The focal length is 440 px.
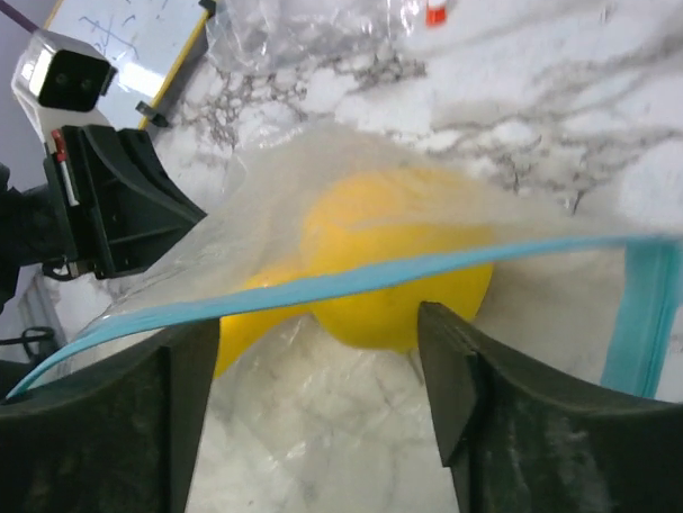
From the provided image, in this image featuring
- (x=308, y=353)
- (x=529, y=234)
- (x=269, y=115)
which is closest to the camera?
(x=529, y=234)

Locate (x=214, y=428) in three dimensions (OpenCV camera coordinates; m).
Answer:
(-0.087, 0.117, 0.302)

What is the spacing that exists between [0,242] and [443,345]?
0.345 m

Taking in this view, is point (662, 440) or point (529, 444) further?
point (529, 444)

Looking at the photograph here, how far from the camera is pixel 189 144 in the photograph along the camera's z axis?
490 millimetres

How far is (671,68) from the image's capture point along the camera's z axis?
19.1 cm

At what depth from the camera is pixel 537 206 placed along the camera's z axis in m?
0.209

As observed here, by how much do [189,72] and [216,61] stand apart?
0.059 m

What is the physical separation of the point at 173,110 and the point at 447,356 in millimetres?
549

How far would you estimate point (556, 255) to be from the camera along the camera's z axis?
196 mm

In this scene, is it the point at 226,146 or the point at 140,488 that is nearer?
the point at 140,488

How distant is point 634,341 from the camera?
16.5 cm

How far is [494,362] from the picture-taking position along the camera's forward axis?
9.0 cm

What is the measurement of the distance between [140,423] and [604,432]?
0.078m

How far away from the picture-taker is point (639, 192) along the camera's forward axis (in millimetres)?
183

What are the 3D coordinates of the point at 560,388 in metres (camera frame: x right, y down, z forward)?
(0.037, 0.022, 0.075)

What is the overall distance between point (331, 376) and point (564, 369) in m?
0.123

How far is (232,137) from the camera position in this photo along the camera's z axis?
43.0 cm

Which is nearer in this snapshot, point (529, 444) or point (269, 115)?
point (529, 444)

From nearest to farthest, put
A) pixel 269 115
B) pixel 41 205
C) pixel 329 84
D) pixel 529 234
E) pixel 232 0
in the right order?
pixel 529 234
pixel 41 205
pixel 329 84
pixel 269 115
pixel 232 0

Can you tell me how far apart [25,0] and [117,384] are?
28.52 inches

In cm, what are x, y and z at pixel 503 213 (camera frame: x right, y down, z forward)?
(7.8, -2.1, 21.3)

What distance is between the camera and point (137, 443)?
0.275 ft
